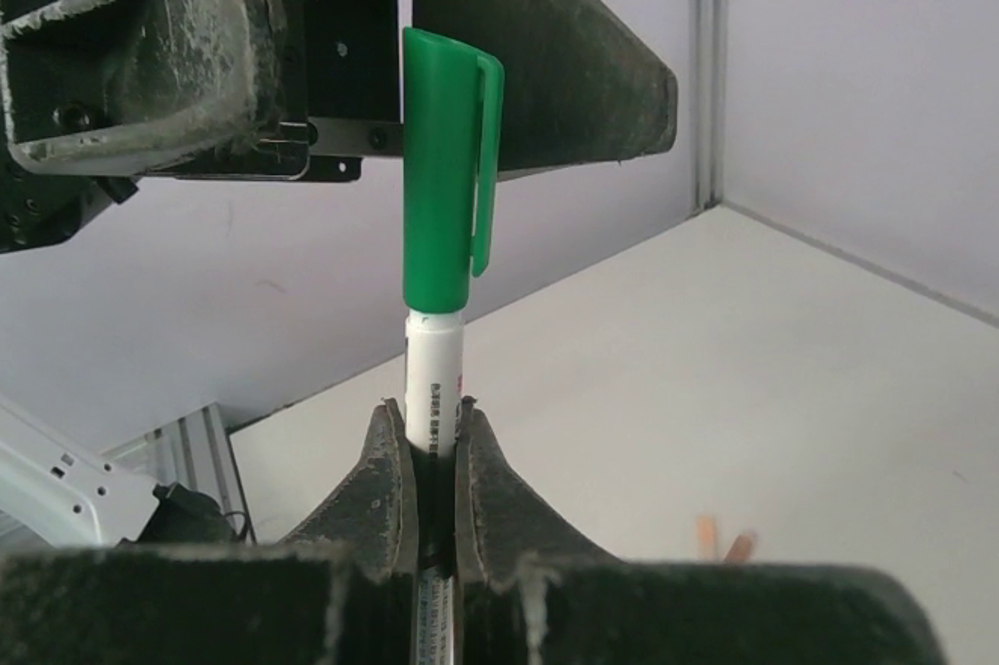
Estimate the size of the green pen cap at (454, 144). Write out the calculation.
Actual size ≈ 3.9 cm
Edges: (454, 41), (454, 310)
Apparent size = 310 − 41 = 269 px
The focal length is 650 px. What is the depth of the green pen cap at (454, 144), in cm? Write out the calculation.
Depth = focal length × actual size ÷ apparent size = 650 × 3.9 ÷ 269 = 9.4 cm
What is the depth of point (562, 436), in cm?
62.6
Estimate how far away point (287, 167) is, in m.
0.147
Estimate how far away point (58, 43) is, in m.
0.114
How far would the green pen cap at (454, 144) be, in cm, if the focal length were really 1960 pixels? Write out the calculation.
Depth = focal length × actual size ÷ apparent size = 1960 × 3.9 ÷ 269 = 28.4 cm
